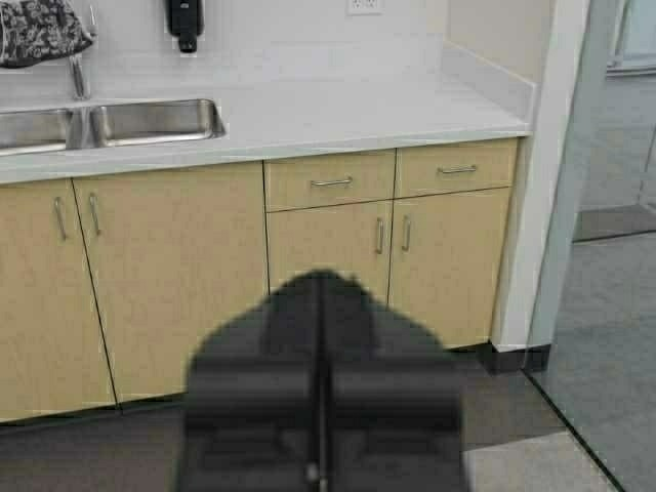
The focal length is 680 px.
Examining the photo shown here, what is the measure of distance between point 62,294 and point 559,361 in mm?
1415

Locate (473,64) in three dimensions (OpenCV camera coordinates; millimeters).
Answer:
(394, -559, 1890)

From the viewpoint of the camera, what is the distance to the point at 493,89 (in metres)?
1.791

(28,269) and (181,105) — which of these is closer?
(28,269)

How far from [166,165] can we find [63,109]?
0.508 metres

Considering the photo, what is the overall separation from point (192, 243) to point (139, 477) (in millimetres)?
597

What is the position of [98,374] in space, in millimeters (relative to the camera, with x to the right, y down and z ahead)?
(-596, 282, 1745)

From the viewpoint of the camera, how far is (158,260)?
1622mm

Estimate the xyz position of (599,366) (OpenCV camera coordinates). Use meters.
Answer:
(0.800, 0.304, 2.033)

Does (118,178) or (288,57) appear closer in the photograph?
(118,178)

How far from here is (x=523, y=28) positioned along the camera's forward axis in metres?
1.634

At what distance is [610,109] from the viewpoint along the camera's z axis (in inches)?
59.76

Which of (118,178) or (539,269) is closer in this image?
(118,178)

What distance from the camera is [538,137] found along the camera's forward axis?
1647 millimetres

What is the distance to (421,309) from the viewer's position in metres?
1.867

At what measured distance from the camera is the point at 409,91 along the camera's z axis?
1900 mm

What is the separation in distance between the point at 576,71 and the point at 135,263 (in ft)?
3.699

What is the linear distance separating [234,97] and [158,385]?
804 millimetres

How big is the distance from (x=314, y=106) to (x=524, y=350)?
92.2cm

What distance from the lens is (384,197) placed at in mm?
1675

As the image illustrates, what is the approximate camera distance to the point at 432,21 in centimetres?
202.2
